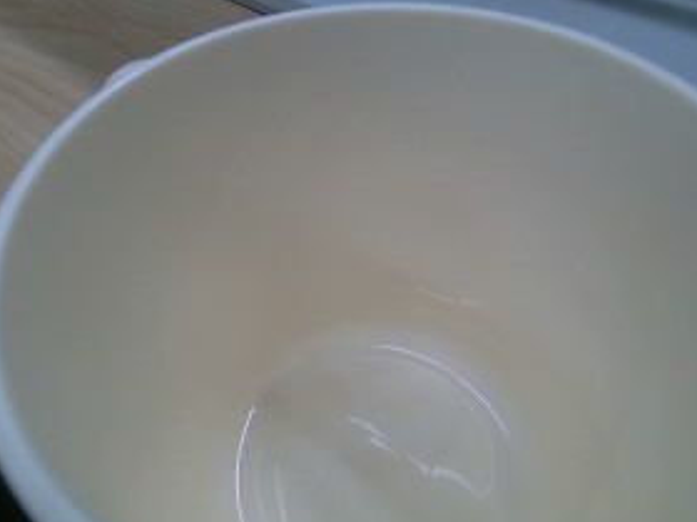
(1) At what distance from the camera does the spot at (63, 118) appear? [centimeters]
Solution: 21.8 centimeters
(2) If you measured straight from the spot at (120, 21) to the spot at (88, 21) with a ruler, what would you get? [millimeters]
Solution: 18 millimeters
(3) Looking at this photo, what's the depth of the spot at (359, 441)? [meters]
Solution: 0.116 meters
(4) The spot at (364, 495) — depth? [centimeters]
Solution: 10.6 centimeters
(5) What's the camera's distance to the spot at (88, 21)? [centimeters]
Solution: 27.2 centimeters
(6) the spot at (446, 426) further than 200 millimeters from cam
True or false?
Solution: false
